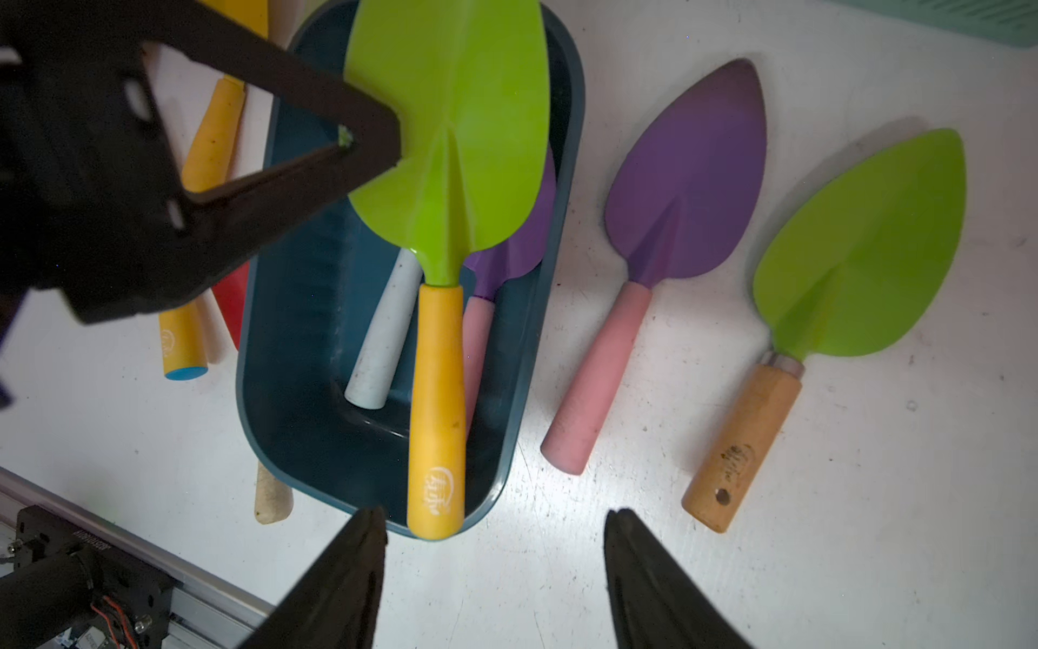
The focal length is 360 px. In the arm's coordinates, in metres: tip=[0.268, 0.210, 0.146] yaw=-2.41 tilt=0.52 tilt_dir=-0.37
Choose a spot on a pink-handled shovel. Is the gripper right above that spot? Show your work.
Pink-handled shovel: at (686, 180)
Going straight down, the gripper lands at: (552, 423)
Gap right in the picture ≈ 0.070 m
Gap up in the picture ≈ 0.124 m
Picture right, in the arm's axes = (cos(yaw), sin(yaw)) = (cos(-2.41), sin(-2.41)) = (-0.744, -0.668)
Picture up, in the arm's axes = (-sin(yaw), cos(yaw)) = (0.668, -0.744)
Move = gap right × picture right + gap up × picture up = 0.070 × (-0.744, -0.668) + 0.124 × (0.668, -0.744) = (0.031, -0.139) m
New position = tip + move = (0.268, 0.210) + (0.031, -0.139) = (0.299, 0.071) m
Length of the move = √(0.031² + (-0.139)²) = 0.142 m
Lined up (within 0.02 m)? 0.142 ≥ 0.02, so no
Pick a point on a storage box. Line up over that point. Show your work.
Storage box: at (291, 359)
Going straight down, the gripper lands at: (552, 423)
Gap right in the picture ≈ -0.169 m
Gap up in the picture ≈ 0.027 m
Picture right, in the arm's axes = (cos(yaw), sin(yaw)) = (cos(-2.41), sin(-2.41)) = (-0.744, -0.668)
Picture up, in the arm's axes = (-sin(yaw), cos(yaw)) = (0.668, -0.744)
Move = gap right × picture right + gap up × picture up = -0.169 × (-0.744, -0.668) + 0.027 × (0.668, -0.744) = (0.144, 0.093) m
New position = tip + move = (0.268, 0.210) + (0.144, 0.093) = (0.412, 0.303) m
Length of the move = √(0.144² + 0.093²) = 0.171 m
Lined up already (within 0.02 m)? 0.171 ≥ 0.02, so no
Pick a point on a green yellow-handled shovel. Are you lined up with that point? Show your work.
Green yellow-handled shovel: at (450, 140)
Going straight down, the gripper lands at: (552, 423)
Gap right in the picture ≈ -0.031 m
Gap up in the picture ≈ 0.114 m
Picture right, in the arm's axes = (cos(yaw), sin(yaw)) = (cos(-2.41), sin(-2.41)) = (-0.744, -0.668)
Picture up, in the arm's axes = (-sin(yaw), cos(yaw)) = (0.668, -0.744)
Move = gap right × picture right + gap up × picture up = -0.031 × (-0.744, -0.668) + 0.114 × (0.668, -0.744) = (0.099, -0.064) m
New position = tip + move = (0.268, 0.210) + (0.099, -0.064) = (0.367, 0.146) m
Length of the move = √(0.099² + (-0.064)²) = 0.118 m
Lined up (within 0.02 m)? 0.118 ≥ 0.02, so no
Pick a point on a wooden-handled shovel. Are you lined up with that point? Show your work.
Wooden-handled shovel: at (860, 251)
Going straight down, the gripper lands at: (552, 423)
Gap right in the picture ≈ 0.150 m
Gap up in the picture ≈ 0.085 m
Picture right, in the arm's axes = (cos(yaw), sin(yaw)) = (cos(-2.41), sin(-2.41)) = (-0.744, -0.668)
Picture up, in the arm's axes = (-sin(yaw), cos(yaw)) = (0.668, -0.744)
Move = gap right × picture right + gap up × picture up = 0.150 × (-0.744, -0.668) + 0.085 × (0.668, -0.744) = (-0.055, -0.163) m
New position = tip + move = (0.268, 0.210) + (-0.055, -0.163) = (0.213, 0.047) m
Length of the move = √((-0.055)² + (-0.163)²) = 0.172 m
Lined up (within 0.02 m)? 0.172 ≥ 0.02, so no
